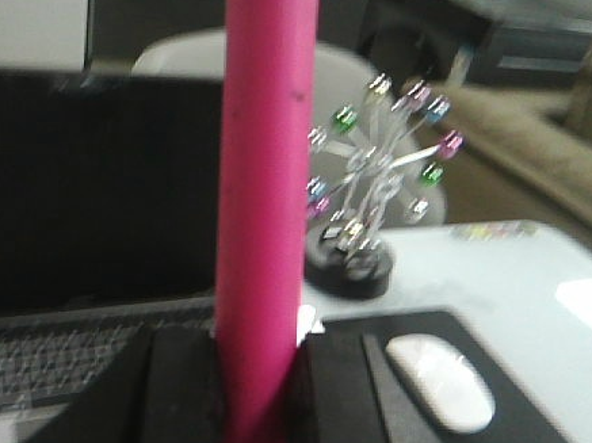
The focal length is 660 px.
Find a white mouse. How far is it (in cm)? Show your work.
Pixel: (440, 377)
Edge pixels: (407, 335), (482, 427)
Span in the image = sqrt((482 - 407)^2 + (427 - 335)^2) = 119 px
Real span: about 11.0 cm
Depth = focal length * real span / span in the image = 660 * 11.0 / 119 = 61.0 cm
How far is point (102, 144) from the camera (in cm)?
55.7
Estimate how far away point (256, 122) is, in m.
0.097
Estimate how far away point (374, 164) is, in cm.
67.0
